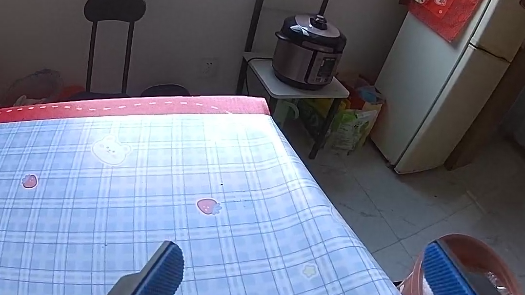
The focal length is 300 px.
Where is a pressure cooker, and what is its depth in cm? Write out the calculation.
Pixel: (308, 54)
Opposite edges: (277, 40), (339, 61)
Apparent span = √((339 - 277)² + (61 - 40)²) = 65 px
Real span ≈ 26.0 cm
Depth = focal length × real span / apparent span = 300 × 26.0 / 65 = 120.0 cm
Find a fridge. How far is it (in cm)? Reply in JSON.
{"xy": [435, 85], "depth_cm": 137.4}
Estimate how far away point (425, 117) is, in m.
1.461
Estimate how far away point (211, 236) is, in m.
0.336
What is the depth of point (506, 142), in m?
2.676
